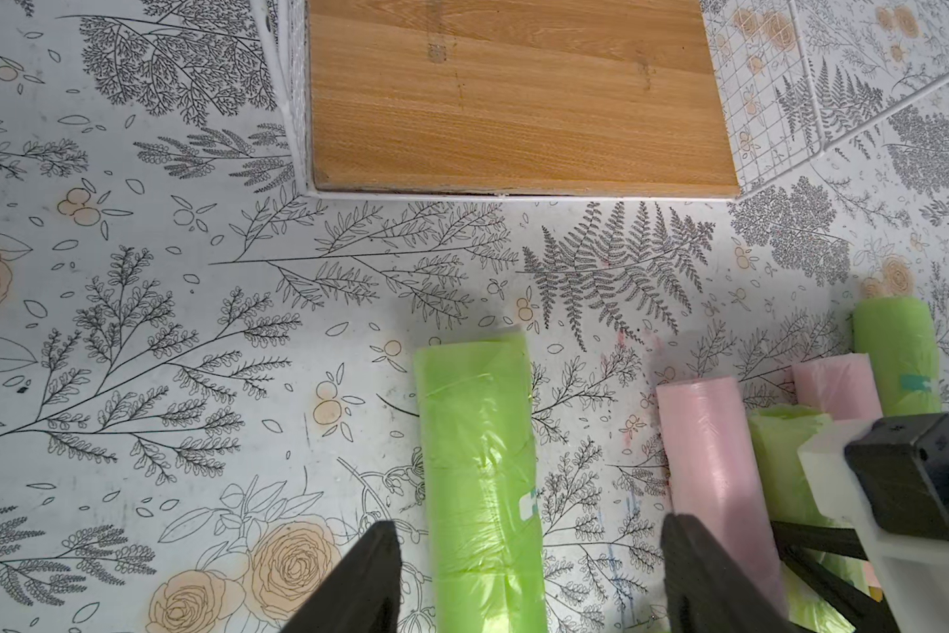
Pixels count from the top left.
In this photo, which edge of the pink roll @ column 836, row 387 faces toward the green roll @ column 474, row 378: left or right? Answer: Left
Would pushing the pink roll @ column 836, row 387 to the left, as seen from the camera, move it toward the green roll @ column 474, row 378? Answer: Yes
